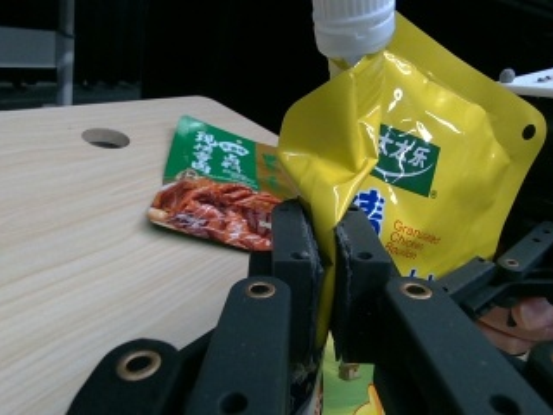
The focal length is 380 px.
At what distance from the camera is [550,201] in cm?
19.2

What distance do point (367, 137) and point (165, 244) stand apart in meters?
0.237

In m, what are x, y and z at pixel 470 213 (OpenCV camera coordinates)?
(0.085, 0.003, 0.161)

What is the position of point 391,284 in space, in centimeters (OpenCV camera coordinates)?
(2.3, 1.5, 7.5)

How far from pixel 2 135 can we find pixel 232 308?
0.402m

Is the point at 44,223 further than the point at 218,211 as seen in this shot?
No

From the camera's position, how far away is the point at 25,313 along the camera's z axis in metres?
0.224

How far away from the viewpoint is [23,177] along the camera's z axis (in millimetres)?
324

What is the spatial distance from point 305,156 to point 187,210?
0.794ft

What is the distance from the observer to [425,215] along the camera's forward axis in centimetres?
14.6

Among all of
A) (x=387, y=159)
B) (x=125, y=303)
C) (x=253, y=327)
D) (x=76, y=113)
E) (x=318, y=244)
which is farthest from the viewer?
(x=76, y=113)

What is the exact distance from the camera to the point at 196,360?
0.062m

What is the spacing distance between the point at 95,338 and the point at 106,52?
2.124m

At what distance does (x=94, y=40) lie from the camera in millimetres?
1900

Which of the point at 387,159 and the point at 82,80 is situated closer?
the point at 387,159

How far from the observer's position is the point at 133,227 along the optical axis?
31.6 centimetres

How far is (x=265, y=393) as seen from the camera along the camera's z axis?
4.9cm

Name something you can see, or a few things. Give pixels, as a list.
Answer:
- yellow film (417,173)
